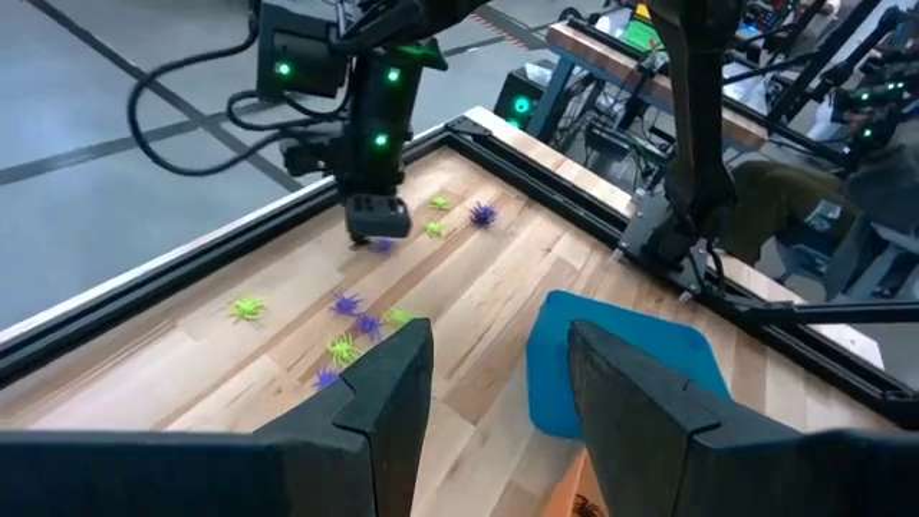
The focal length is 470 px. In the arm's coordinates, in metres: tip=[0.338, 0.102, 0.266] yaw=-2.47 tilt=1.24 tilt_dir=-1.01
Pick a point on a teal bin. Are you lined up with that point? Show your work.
Teal bin: pixel (671, 342)
Where the gripper would land if lowered vertically: below the picture
Error right in the picture ≈ 0.292 m
Error up in the picture ≈ 0.251 m
Picture right, in the arm's axes = (cos(yaw), sin(yaw)) = (cos(-2.47), sin(-2.47)) = (-0.783, -0.622)
Picture up, in the arm's axes = (-sin(yaw), cos(yaw)) = (0.622, -0.783)
Move = error right * picture right + error up * picture up = 0.292 * (-0.783, -0.622) + 0.251 * (0.622, -0.783) = (-0.073, -0.378) m
Target = tip + move = (0.338, 0.102) + (-0.073, -0.378) = (0.265, -0.276) m
Distance to move = sqrt((-0.073)^2 + (-0.378)^2) = 0.385 m
Lined up (within 0.02 m)? 0.385 >= 0.02, so no
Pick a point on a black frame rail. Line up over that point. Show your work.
Black frame rail: pixel (55, 336)
Where the gripper would land if lowered vertically: below the picture
Error right in the picture ≈ -0.237 m
Error up in the picture ≈ 0.146 m
Picture right, in the arm's axes = (cos(yaw), sin(yaw)) = (cos(-2.47), sin(-2.47)) = (-0.783, -0.622)
Picture up, in the arm's axes = (-sin(yaw), cos(yaw)) = (0.622, -0.783)
Move = error right * picture right + error up * picture up = -0.237 * (-0.783, -0.622) + 0.146 * (0.622, -0.783) = (0.276, 0.033) m
Target = tip + move = (0.338, 0.102) + (0.276, 0.033) = (0.614, 0.135) m
Distance to move = sqrt(0.276^2 + 0.033^2) = 0.278 m
Already lined up (within 0.02 m)? 0.278 >= 0.02, so no
